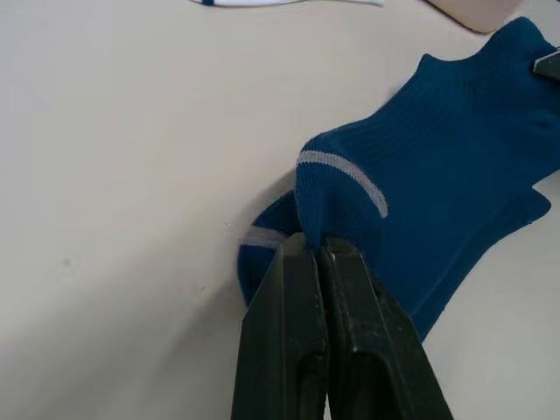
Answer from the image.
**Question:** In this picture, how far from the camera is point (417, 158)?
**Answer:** Approximately 0.15 m.

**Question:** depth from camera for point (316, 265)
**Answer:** The depth is 0.07 m.

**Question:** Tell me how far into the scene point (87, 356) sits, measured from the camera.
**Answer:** Depth: 0.10 m.

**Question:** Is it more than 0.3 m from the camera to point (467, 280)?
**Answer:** No.

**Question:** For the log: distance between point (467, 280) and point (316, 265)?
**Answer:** Around 0.12 m, point to point.

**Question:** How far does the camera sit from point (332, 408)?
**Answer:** About 0.06 m.

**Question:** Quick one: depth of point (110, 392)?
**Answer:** Approximately 0.10 m.

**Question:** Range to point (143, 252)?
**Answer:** Roughly 0.12 m.

